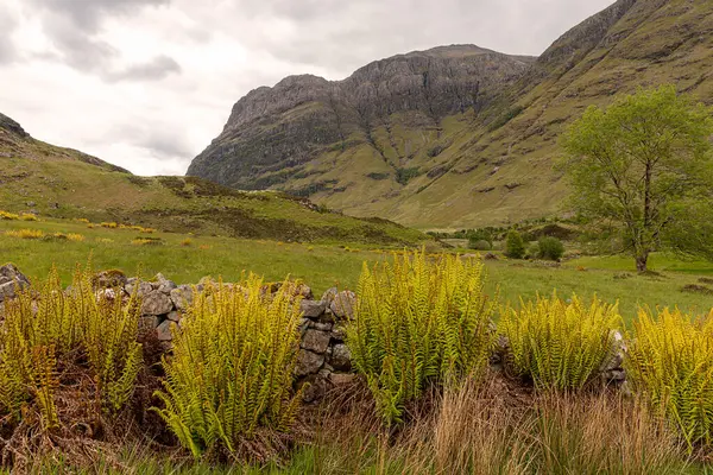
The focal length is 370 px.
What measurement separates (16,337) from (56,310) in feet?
2.43

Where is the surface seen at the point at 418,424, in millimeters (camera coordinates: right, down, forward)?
(645, 1935, 3787)

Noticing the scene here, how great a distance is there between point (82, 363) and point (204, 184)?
7064cm

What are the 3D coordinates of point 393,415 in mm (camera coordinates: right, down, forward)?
(437, 2075, 4277)

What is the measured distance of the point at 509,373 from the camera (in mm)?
5531

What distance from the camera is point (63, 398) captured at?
3.77m

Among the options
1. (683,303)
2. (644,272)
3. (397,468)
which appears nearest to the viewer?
(397,468)

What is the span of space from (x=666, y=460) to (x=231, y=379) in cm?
446

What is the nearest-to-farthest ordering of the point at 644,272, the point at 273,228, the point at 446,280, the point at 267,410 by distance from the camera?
the point at 267,410, the point at 446,280, the point at 644,272, the point at 273,228

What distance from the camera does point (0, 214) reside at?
86.1 ft

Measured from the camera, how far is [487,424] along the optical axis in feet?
12.2

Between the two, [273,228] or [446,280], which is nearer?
[446,280]

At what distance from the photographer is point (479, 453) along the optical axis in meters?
3.19

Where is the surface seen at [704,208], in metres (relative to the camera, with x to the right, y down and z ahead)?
(26.01, -2.18, 27.41)

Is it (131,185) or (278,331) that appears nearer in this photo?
(278,331)

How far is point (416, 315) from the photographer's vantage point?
4727 mm

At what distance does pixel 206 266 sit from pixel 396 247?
36443 mm

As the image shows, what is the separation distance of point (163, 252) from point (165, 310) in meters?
11.2

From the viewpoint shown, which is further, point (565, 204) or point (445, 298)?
point (565, 204)

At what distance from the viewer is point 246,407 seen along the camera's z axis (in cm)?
376

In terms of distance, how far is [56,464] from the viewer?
3086 mm

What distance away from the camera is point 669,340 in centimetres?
481

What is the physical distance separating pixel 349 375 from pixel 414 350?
185 cm
